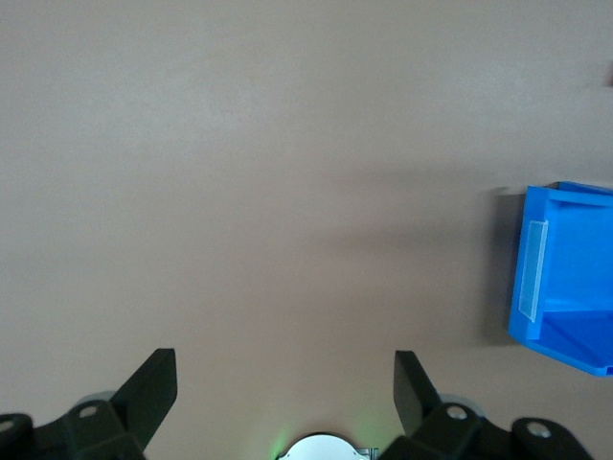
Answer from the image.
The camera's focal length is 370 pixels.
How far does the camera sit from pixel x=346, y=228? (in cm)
Around 59.5 cm.
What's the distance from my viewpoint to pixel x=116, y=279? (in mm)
Depth: 621 mm.
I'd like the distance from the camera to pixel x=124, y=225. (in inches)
The depth is 23.6 in.
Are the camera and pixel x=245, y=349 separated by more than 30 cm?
yes
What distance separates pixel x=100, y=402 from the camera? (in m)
Somewhere near 0.111 m.
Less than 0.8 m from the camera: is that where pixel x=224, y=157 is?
yes
